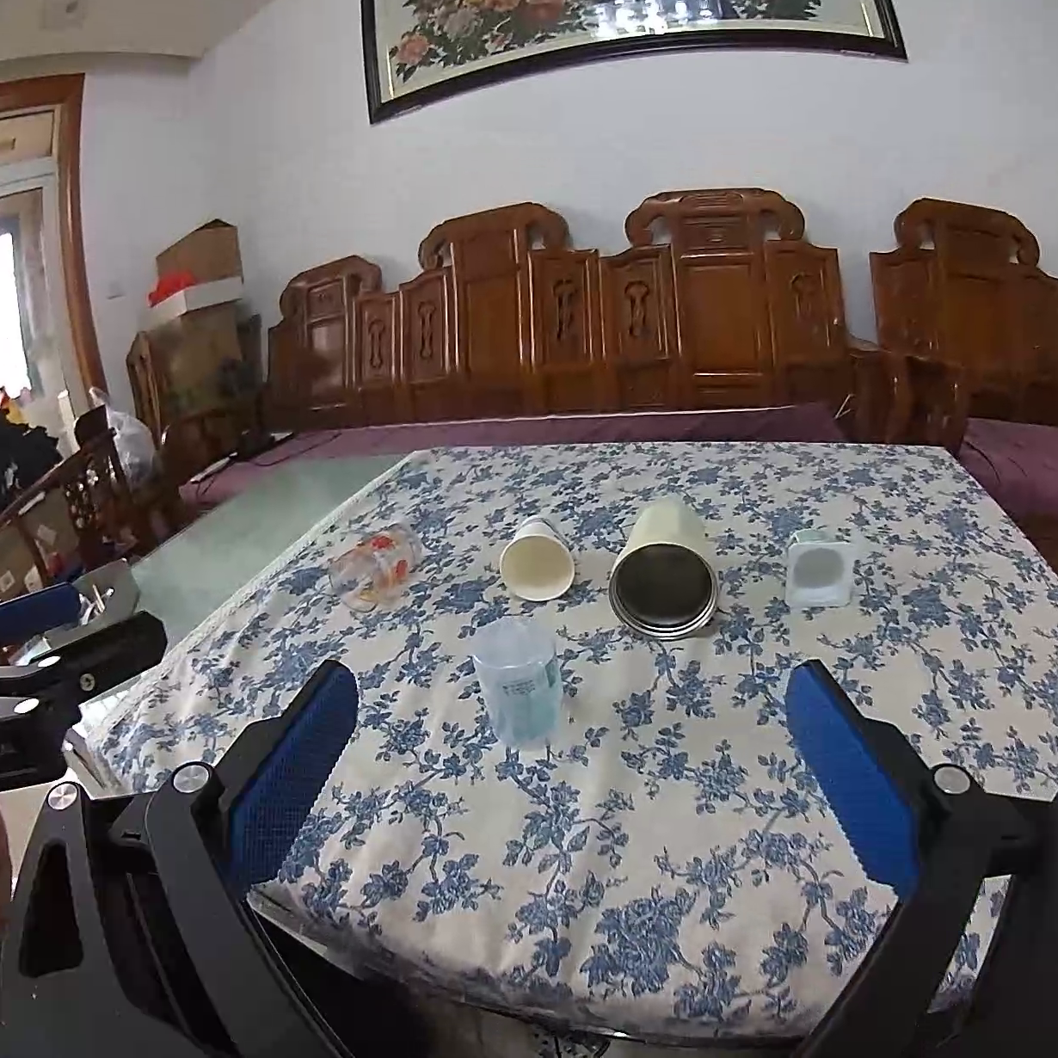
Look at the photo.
the cup aperture needed = 55 mm
depth of the cup = 331 mm
